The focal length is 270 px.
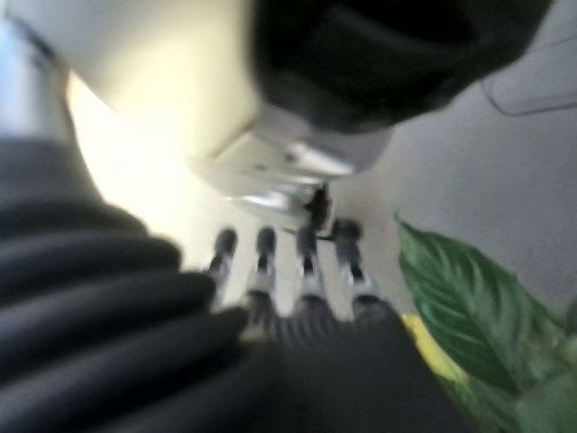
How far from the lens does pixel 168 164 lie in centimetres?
64.7

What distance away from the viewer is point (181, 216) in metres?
0.640

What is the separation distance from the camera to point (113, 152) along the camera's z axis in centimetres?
62.5

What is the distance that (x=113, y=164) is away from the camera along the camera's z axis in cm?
62.8

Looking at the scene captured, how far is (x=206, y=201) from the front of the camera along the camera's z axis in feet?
2.087

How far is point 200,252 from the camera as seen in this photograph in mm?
630
